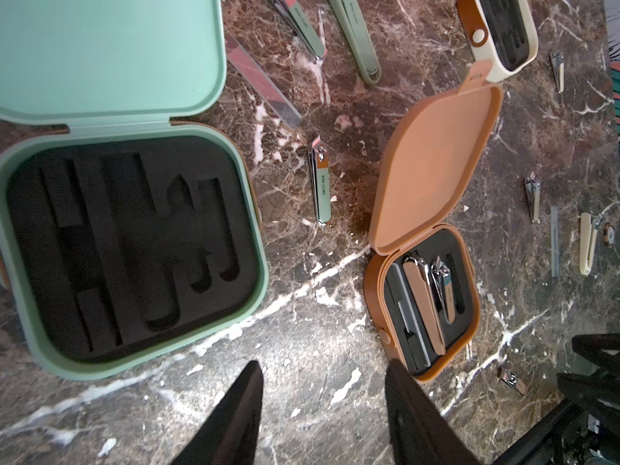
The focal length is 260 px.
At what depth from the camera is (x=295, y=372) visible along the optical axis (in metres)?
0.186

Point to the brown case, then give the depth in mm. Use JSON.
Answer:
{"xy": [432, 161], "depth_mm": 172}

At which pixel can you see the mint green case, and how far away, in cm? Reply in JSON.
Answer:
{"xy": [85, 57], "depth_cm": 11.6}

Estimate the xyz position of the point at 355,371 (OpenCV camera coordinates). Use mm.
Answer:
(36, 102, 207)

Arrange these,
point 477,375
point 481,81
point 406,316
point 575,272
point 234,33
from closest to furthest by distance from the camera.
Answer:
point 481,81 < point 234,33 < point 406,316 < point 477,375 < point 575,272

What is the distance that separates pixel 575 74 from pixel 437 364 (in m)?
0.499

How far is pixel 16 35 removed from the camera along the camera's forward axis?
0.343ft

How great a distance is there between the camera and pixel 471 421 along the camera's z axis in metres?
0.264

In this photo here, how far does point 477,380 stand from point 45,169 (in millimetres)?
373

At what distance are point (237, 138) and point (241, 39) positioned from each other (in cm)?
6.5

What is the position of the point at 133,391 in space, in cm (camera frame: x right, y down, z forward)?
(-9.5, 8.1, 14.8)

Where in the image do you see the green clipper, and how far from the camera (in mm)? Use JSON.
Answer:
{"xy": [320, 185], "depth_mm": 188}

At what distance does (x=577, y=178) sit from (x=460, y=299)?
0.338m

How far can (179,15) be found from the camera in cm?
12.2

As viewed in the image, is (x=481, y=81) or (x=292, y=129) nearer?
(x=481, y=81)

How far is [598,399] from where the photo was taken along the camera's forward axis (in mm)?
188

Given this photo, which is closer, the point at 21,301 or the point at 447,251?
the point at 21,301

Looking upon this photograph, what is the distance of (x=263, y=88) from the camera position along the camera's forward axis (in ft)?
0.594

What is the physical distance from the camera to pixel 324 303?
197mm

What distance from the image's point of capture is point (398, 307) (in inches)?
8.26
